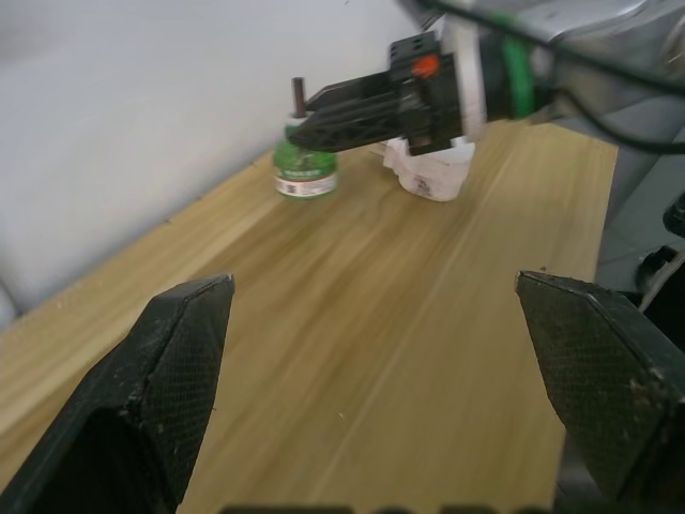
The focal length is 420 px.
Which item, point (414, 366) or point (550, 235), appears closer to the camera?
point (414, 366)

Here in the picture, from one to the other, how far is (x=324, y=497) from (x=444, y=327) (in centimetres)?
12.1

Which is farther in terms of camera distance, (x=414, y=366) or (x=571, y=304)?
(x=414, y=366)

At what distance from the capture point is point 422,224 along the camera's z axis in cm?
32.8

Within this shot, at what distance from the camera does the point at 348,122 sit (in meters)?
0.237

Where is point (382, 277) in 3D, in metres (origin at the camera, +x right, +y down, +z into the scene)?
(0.027, 0.014, 0.283)

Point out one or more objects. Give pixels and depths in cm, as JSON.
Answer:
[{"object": "mosquito repellent heater", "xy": [305, 169], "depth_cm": 27.9}]

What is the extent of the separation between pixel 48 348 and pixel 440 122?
0.241 m

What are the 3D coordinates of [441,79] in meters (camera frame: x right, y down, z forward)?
(0.052, -0.093, 0.220)

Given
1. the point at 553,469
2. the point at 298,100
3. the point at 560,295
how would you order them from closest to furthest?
the point at 560,295 < the point at 553,469 < the point at 298,100

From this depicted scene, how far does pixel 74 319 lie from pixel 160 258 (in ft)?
0.198

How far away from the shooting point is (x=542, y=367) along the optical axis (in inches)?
3.57

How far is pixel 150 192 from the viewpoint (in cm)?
29.5

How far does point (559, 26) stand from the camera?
210mm

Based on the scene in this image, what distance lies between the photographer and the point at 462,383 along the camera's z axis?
0.234 metres

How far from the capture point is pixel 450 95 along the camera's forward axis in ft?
0.727

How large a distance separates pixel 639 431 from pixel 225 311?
8.1 centimetres

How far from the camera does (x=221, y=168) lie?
13.71 inches
